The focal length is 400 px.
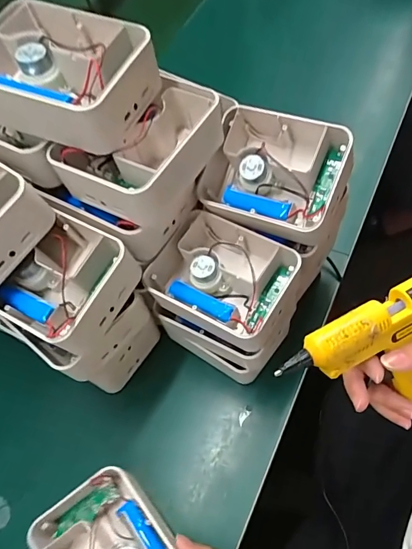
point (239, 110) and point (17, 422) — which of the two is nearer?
point (239, 110)

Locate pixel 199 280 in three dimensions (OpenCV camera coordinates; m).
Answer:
(-0.001, 0.013, 0.390)

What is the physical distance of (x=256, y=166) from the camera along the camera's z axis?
396 millimetres

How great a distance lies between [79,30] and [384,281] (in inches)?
55.28

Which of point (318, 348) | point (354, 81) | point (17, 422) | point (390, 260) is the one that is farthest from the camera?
point (390, 260)

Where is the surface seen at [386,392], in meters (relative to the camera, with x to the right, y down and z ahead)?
(0.166, 0.110, 0.330)

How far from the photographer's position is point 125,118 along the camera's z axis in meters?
0.35

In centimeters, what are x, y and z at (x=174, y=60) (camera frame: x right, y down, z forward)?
(-6.6, -59.2, 137.4)

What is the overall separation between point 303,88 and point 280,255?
1.16m

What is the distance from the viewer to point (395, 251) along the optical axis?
145.4cm

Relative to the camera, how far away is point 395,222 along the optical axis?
1381 mm

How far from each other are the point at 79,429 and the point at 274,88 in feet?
4.08

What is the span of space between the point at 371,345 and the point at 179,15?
1197 mm

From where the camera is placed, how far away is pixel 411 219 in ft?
4.53

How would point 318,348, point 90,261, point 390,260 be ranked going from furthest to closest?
point 390,260 > point 90,261 > point 318,348

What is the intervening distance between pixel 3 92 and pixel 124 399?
1.088 ft

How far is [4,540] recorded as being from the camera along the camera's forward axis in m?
0.47

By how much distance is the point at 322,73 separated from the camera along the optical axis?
4.296 ft

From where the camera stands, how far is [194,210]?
422 mm

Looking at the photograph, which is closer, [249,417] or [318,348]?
[318,348]

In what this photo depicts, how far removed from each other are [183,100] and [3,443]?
475 mm

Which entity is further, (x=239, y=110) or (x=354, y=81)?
(x=354, y=81)

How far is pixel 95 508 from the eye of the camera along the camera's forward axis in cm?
37.4
